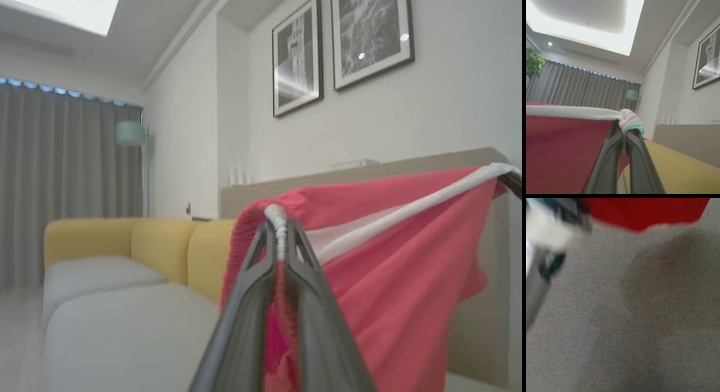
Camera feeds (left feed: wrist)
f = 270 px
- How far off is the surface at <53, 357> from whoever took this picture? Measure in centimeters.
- 68.9 centimeters from the camera.
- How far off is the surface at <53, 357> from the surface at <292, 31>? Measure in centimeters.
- Close to 190.7 centimeters.
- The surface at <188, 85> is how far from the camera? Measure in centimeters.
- It's about 234.0 centimeters away.
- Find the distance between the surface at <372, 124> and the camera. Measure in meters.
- I'd estimate 1.255 meters.
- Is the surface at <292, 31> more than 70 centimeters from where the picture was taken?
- yes
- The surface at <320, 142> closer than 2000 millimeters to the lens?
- yes
